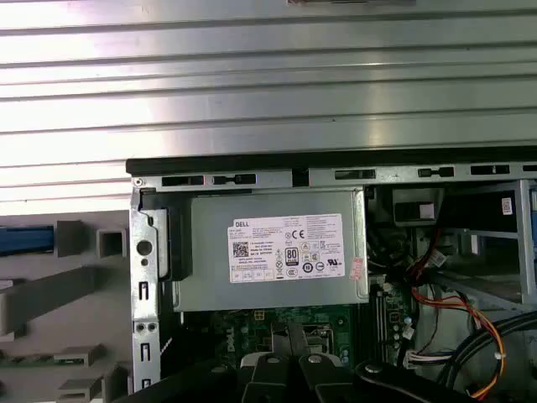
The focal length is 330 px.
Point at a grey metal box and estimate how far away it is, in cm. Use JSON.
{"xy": [207, 290], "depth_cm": 22.0}
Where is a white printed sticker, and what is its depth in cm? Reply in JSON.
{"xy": [294, 247], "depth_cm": 22.3}
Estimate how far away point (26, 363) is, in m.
0.34
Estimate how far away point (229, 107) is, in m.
0.38
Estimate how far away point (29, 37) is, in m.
0.38
